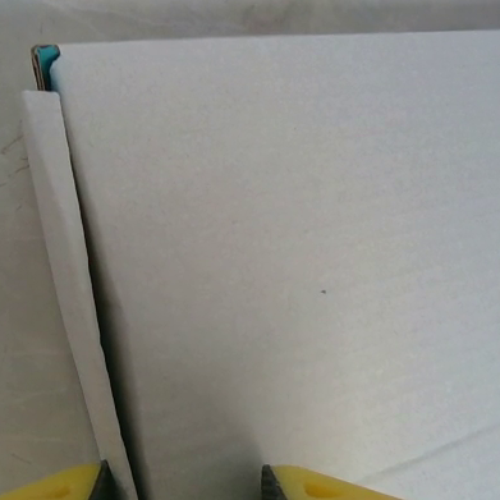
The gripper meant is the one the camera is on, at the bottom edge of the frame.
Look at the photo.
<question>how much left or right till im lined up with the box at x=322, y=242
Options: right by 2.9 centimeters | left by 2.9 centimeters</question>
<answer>right by 2.9 centimeters</answer>
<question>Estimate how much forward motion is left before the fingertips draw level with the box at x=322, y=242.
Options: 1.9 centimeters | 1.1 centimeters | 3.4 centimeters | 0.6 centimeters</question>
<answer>3.4 centimeters</answer>
